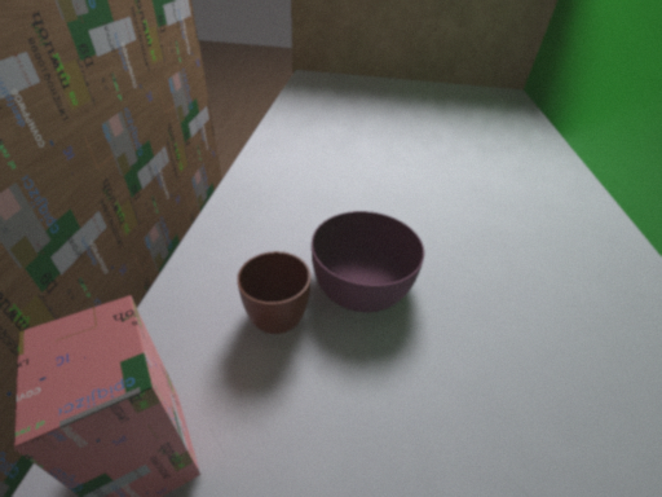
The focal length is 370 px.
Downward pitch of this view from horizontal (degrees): 41
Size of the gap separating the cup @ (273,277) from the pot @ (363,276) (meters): 0.016
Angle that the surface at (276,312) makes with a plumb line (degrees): 3
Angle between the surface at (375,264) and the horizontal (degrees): 0
